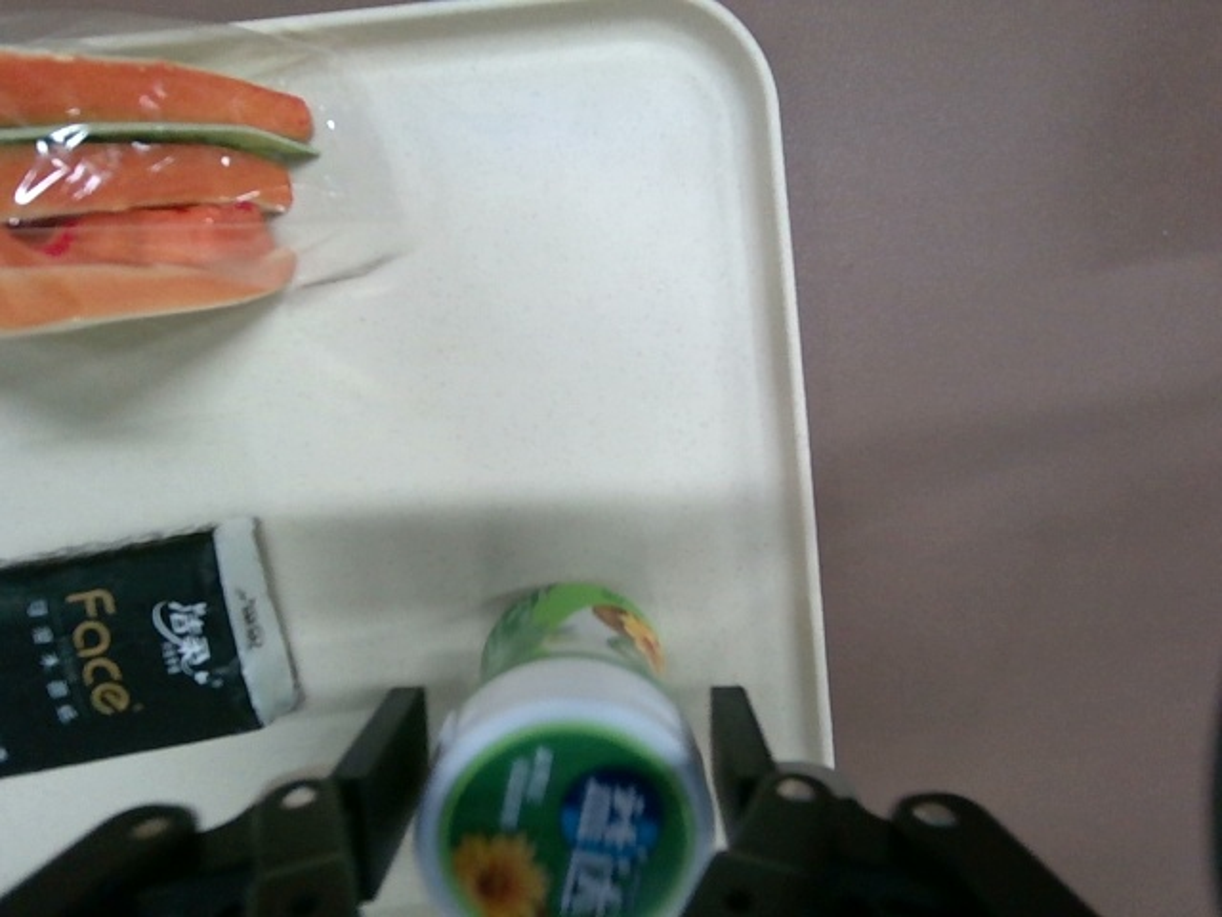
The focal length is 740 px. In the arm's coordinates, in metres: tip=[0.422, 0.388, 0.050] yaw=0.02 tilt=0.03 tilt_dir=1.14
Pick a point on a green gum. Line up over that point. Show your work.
Green gum: at (566, 784)
Spot straight below the gripper: (573, 712)
Gap right in the image ≈ 0.001 m
Gap up in the image ≈ -0.001 m
Image right, in the arm's axes = (cos(yaw), sin(yaw)) = (cos(0.02), sin(0.02)) = (1.000, 0.020)
Image up, in the arm's axes = (-sin(yaw), cos(yaw)) = (-0.020, 1.000)
Move = gap right * image right + gap up * image up = 0.001 * (1.000, 0.020) + (-0.001) * (-0.020, 1.000) = (0.001, -0.001) m
New position = tip + move = (0.422, 0.388) + (0.001, -0.001) = (0.423, 0.387) m
Length of the move = sqrt(0.001^2 + (-0.001)^2) = 0.001 m
Already lined up (within 0.02 m)? 0.001 < 0.02, so yes
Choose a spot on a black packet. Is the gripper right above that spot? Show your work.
Black packet: at (136, 648)
Spot straight below the gripper: (573, 712)
Gap right in the image ≈ -0.107 m
Gap up in the image ≈ 0.007 m
Image right, in the arm's axes = (cos(yaw), sin(yaw)) = (cos(0.02), sin(0.02)) = (1.000, 0.020)
Image up, in the arm's axes = (-sin(yaw), cos(yaw)) = (-0.020, 1.000)
Move = gap right * image right + gap up * image up = -0.107 * (1.000, 0.020) + 0.007 * (-0.020, 1.000) = (-0.107, 0.005) m
New position = tip + move = (0.422, 0.388) + (-0.107, 0.005) = (0.315, 0.393) m
Length of the move = sqrt((-0.107)^2 + 0.005^2) = 0.107 m
Lined up (within 0.02 m)? 0.107 >= 0.02, so no
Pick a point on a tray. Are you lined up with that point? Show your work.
Tray: at (573, 362)
Spot straight below the gripper: (573, 712)
Gap right in the image ≈ 0.000 m
Gap up in the image ≈ 0.075 m
Image right, in the arm's axes = (cos(yaw), sin(yaw)) = (cos(0.02), sin(0.02)) = (1.000, 0.020)
Image up, in the arm's axes = (-sin(yaw), cos(yaw)) = (-0.020, 1.000)
Move = gap right * image right + gap up * image up = 0.000 * (1.000, 0.020) + 0.075 * (-0.020, 1.000) = (-0.002, 0.075) m
New position = tip + move = (0.422, 0.388) + (-0.002, 0.075) = (0.420, 0.463) m
Length of the move = sqrt((-0.002)^2 + 0.075^2) = 0.075 m
Lined up (within 0.02 m)? 0.075 >= 0.02, so no
